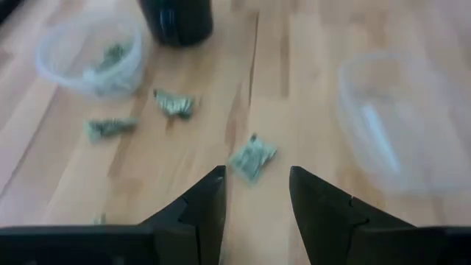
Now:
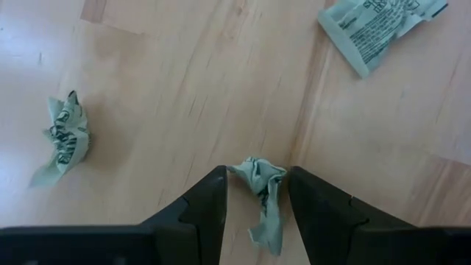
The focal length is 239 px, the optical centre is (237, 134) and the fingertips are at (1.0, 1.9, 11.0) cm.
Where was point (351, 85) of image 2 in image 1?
[247, 191]
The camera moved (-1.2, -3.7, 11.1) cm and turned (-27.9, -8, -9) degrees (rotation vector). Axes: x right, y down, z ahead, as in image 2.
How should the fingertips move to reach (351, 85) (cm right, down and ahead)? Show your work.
Match in image 1: (247, 191)
Lens distortion: small
Corrected for the turn = (247, 191) rotated by (27.9, 8, 9) degrees = (282, 76)
Parallax in x = 282 − 351 = -69 px
Pixels from centre = 282 − 237 = 45 px
Depth = (focal length × move right − pixels from centre × move ahead) / parallax = (239 × (-1.2) − 45 × 11.1) / (-69) = (-286.8 − 499.5) / (-69) = -786.3 / (-69) = 11.4 cm
Right of the camera = (x − centre x) × depth / focal length = (351 − 237) × 11.4 / 239 = 5.4 cm
Down from the camera = (y − centre y) × depth / focal length = (85 − 134) × 11.4 / 239 = -2.3 cm
Offset = (right, down, depth) − fingertips = (5.4, -2.3, 11.4) − (1.0, 1.9, 11.0) = (4.4, -4.2, 0.4) cm
If I closed now, would that point be between the fingertips? no
